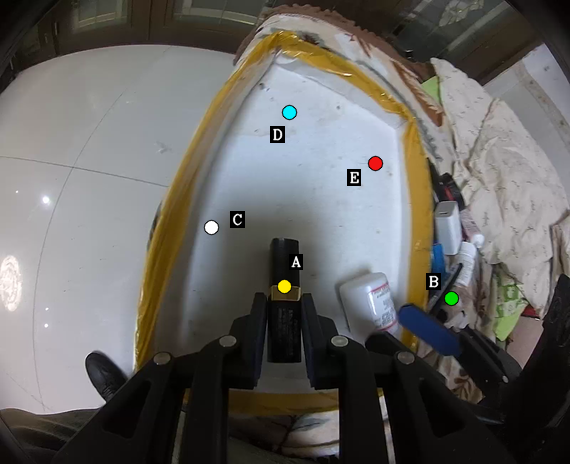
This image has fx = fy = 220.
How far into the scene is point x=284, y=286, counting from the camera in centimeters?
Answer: 11.3 centimetres
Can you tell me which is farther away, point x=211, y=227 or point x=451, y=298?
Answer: Point x=451, y=298
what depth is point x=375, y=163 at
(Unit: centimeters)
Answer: 20.2 centimetres
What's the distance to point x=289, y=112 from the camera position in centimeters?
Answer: 17.7 centimetres
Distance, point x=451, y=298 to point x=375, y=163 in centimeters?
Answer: 18.5 centimetres
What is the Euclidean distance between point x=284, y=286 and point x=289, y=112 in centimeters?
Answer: 15.5 centimetres
